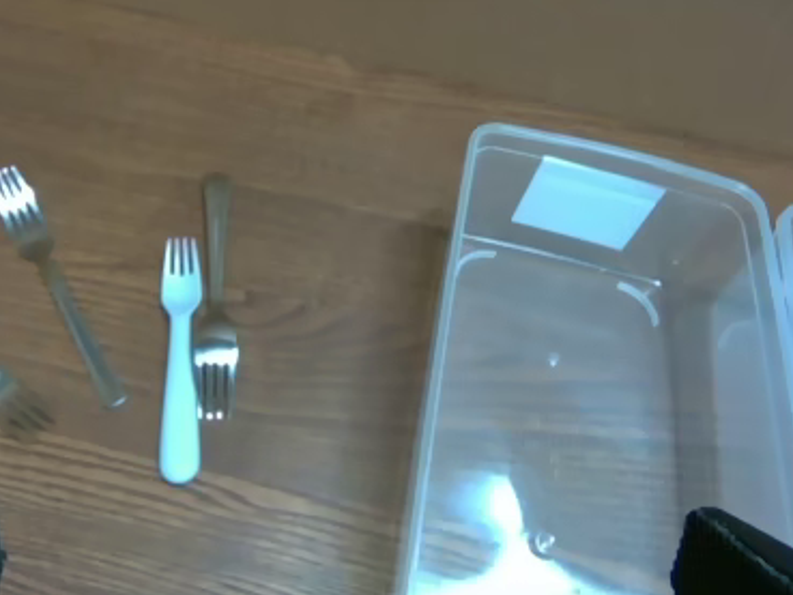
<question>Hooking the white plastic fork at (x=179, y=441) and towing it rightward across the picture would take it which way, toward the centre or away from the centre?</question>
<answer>toward the centre</answer>
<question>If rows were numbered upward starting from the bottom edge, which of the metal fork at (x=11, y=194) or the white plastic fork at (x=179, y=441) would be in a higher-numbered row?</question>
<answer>the metal fork</answer>
